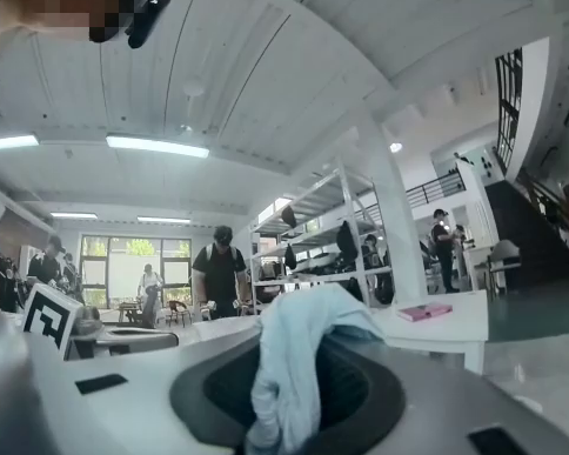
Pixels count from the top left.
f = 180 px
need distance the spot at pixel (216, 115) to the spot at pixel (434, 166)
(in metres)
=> 8.06
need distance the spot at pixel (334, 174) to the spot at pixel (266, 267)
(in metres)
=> 5.34
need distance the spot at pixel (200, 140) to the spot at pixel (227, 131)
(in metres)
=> 0.41
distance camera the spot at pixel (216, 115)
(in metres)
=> 1.87
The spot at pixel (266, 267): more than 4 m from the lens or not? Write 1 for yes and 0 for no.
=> 1
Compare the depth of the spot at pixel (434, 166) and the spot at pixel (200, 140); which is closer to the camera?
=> spot at pixel (200, 140)
